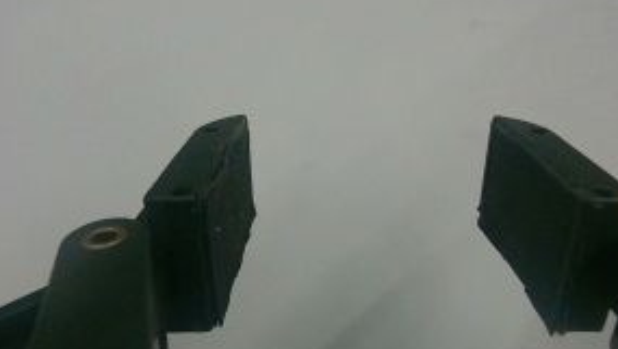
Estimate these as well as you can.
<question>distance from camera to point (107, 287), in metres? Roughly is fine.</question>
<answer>The camera is 0.07 m from point (107, 287).</answer>
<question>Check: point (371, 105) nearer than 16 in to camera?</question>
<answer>yes</answer>
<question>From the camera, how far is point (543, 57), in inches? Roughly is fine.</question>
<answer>Around 9 in.</answer>
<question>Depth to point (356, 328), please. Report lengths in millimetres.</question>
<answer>About 137 mm from the camera.</answer>
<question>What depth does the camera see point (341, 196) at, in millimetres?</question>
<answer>That's 169 mm.</answer>
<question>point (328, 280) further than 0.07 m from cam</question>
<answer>yes</answer>
